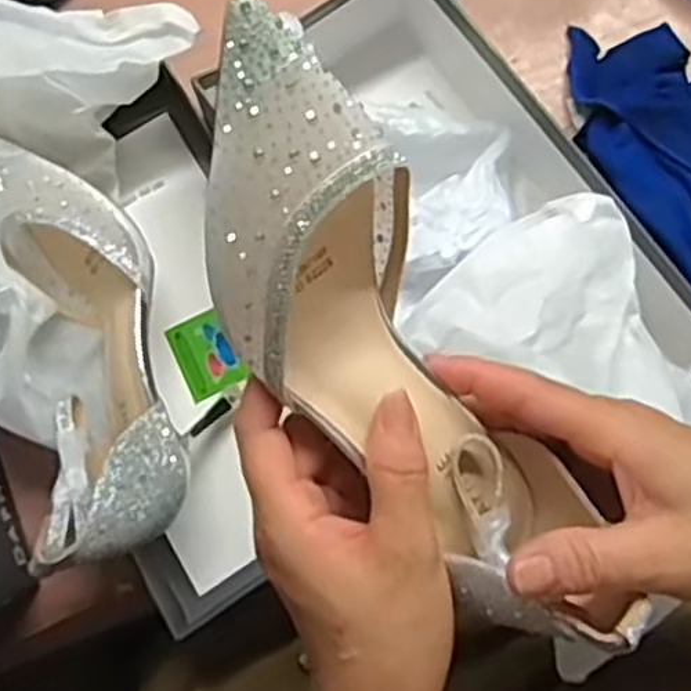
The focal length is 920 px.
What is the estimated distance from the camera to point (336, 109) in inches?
11.78

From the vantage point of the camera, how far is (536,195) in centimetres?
56.6

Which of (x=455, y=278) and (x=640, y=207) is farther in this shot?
(x=640, y=207)

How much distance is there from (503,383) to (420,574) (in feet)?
0.25

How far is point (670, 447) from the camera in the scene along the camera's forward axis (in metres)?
0.34

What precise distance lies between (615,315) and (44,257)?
34.5cm

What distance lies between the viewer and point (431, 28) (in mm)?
584

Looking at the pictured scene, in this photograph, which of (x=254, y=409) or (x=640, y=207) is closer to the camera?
(x=254, y=409)

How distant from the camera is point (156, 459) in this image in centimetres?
48.8

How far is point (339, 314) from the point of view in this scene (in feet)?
1.20

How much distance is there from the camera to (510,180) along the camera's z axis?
0.57 m

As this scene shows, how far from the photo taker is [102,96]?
510 millimetres

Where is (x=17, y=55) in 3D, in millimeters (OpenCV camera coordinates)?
(-187, -164, 505)

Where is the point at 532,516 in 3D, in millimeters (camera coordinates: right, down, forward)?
(78, 69, 395)

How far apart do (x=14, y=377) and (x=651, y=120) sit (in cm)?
40.6

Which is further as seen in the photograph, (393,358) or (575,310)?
(575,310)

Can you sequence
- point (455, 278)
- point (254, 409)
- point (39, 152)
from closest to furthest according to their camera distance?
point (254, 409) < point (455, 278) < point (39, 152)

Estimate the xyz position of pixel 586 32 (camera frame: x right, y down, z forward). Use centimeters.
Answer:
(16.5, -21.3, 60.1)

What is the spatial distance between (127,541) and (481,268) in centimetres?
22.3

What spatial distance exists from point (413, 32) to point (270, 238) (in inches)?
13.30

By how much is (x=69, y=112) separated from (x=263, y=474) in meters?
0.28

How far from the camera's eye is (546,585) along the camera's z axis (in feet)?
1.08

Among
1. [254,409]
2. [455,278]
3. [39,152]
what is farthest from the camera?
[39,152]
